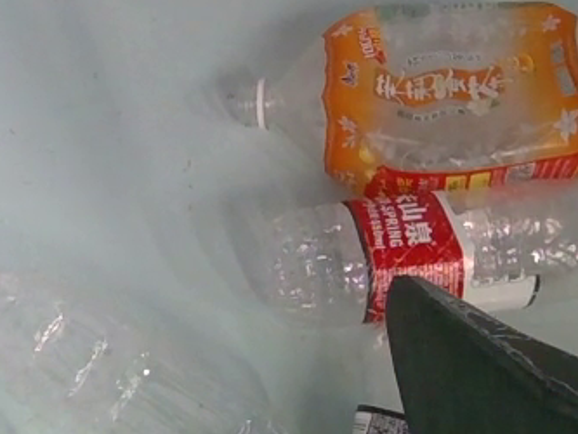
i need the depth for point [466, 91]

That's 0.424 metres.

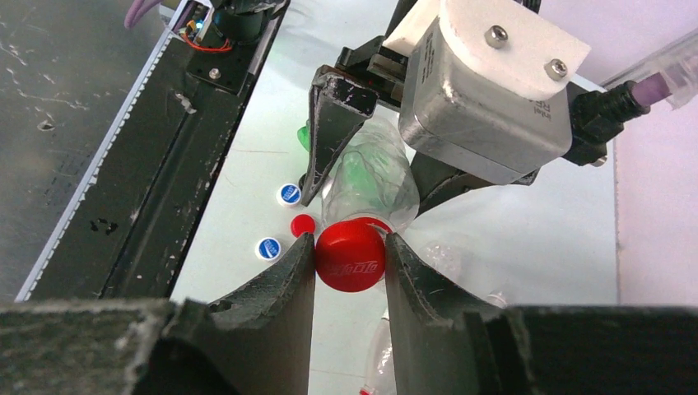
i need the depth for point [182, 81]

That's 0.463 metres.

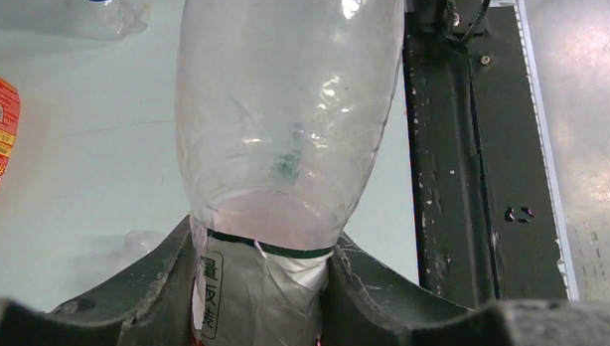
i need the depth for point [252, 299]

That's 0.095 metres.

